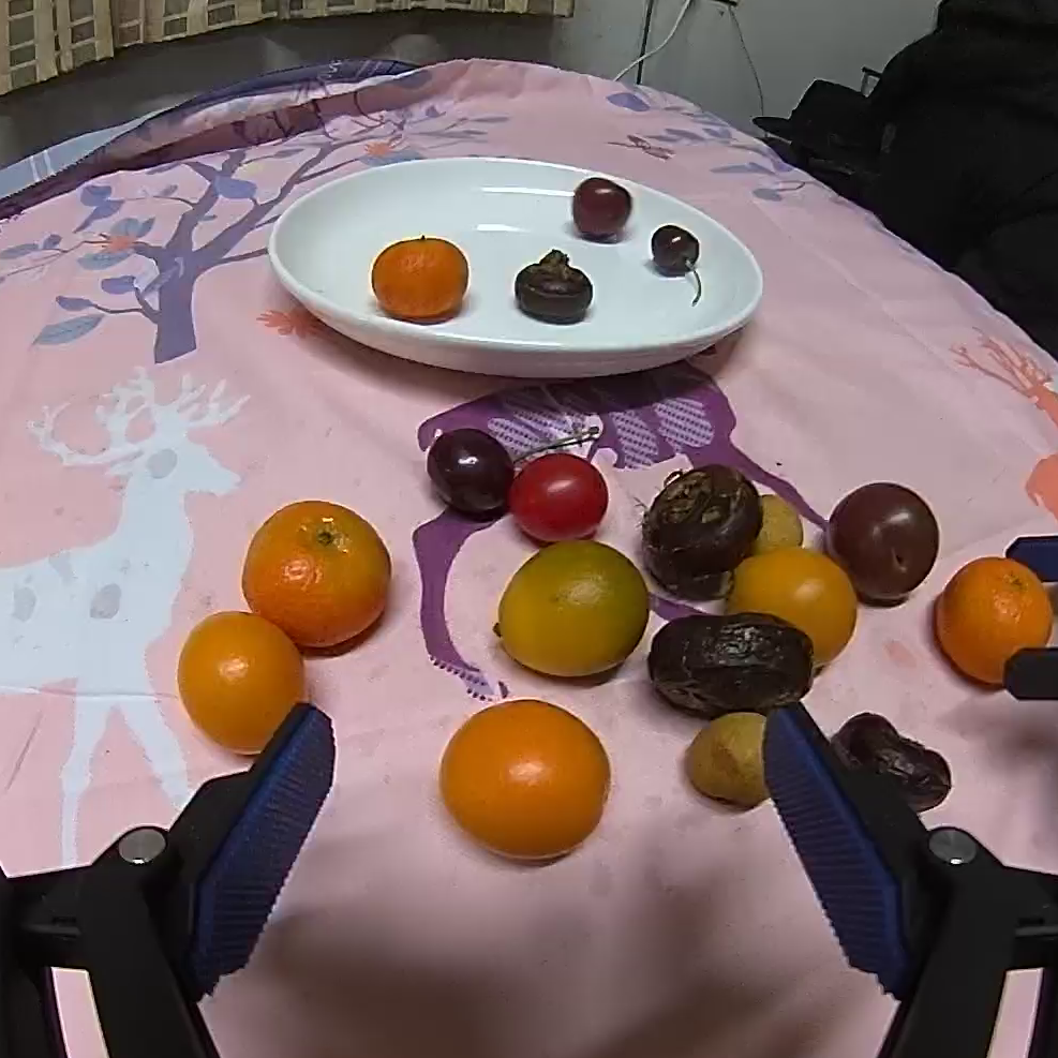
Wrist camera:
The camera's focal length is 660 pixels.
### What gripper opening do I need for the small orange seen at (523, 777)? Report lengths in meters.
About 0.037 meters across.

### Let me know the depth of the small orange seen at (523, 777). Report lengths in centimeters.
About 13.2 centimeters from the camera.

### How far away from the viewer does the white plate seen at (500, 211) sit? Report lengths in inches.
About 14.8 inches from the camera.

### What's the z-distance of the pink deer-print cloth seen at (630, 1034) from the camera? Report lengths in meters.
0.119 meters from the camera.

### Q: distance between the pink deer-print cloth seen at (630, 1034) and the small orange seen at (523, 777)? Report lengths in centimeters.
It comes to 6.8 centimeters.

